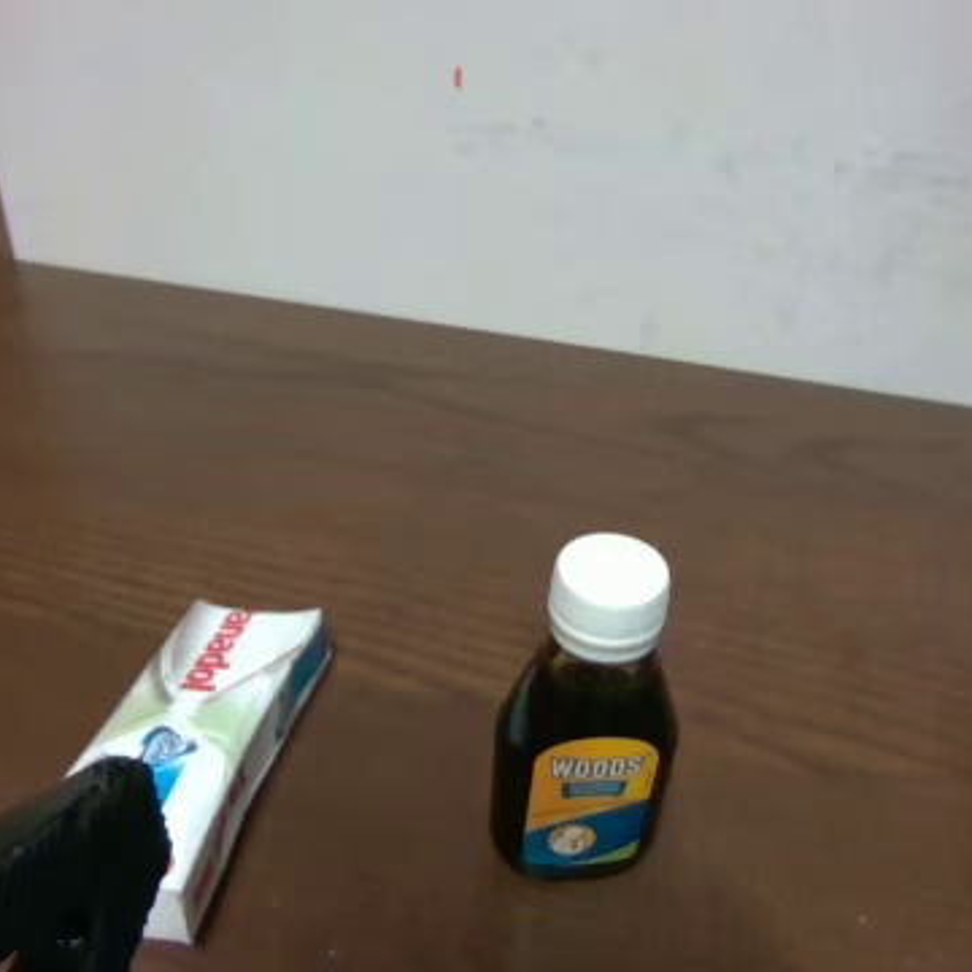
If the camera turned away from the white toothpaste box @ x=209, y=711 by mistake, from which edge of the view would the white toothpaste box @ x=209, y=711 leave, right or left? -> left
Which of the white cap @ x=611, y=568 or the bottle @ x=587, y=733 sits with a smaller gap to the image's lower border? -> the bottle
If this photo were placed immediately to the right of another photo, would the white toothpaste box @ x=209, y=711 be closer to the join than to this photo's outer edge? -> yes
